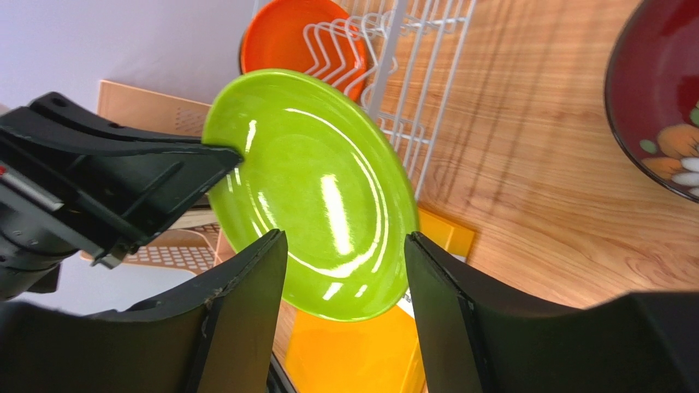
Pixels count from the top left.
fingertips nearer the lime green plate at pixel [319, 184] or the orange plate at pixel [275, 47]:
The lime green plate
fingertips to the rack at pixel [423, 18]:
30.7 cm
